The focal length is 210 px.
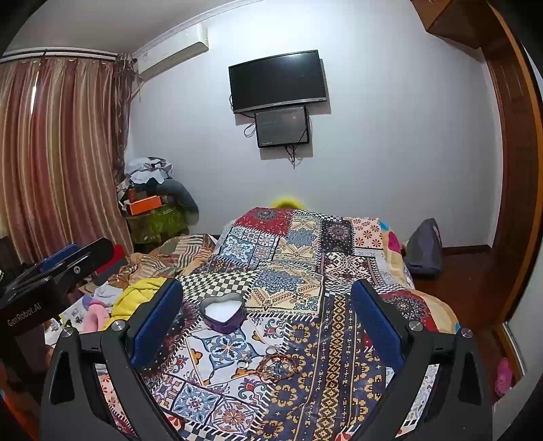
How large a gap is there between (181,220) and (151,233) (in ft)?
1.15

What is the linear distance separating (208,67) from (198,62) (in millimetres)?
141

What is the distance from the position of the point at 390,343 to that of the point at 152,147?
2365 millimetres

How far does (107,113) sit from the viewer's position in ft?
4.88

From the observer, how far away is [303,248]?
82.0 cm

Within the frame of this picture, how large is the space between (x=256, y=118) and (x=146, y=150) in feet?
4.32

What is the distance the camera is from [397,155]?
50.72 inches

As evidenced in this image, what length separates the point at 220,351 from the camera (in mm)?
336

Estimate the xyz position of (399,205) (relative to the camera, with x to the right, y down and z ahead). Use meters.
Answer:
(1.071, -0.154, 1.409)

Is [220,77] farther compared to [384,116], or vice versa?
[220,77]

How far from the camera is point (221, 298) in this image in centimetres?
45.3

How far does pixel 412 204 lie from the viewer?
4.499ft

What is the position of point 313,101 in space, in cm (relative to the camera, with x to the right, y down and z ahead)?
(35.1, -88.4, 129.9)

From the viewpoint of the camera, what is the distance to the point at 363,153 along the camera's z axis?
4.502 feet

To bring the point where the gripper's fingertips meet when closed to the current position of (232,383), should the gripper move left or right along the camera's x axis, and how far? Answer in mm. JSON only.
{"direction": "left", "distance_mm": 54}

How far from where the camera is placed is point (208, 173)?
1.80 m

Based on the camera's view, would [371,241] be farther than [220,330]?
Yes

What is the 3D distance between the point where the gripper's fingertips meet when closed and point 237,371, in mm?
277

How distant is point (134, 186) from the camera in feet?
5.25

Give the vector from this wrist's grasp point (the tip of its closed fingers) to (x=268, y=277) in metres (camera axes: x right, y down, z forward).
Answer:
(0.010, 0.101, 0.401)

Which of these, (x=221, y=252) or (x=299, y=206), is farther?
(x=299, y=206)

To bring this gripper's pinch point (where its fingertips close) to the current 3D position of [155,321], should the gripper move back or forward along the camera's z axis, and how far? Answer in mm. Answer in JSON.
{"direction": "back", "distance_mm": 50}

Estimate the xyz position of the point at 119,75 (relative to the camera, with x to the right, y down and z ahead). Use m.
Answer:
(-1.627, -1.665, 1.458)

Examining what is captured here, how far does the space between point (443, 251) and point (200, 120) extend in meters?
2.46

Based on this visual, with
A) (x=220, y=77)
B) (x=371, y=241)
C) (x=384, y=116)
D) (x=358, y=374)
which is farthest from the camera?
(x=220, y=77)

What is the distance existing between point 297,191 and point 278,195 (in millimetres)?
159

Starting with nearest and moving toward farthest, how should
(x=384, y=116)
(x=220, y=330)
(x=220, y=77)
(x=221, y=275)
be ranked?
(x=220, y=330) < (x=221, y=275) < (x=384, y=116) < (x=220, y=77)
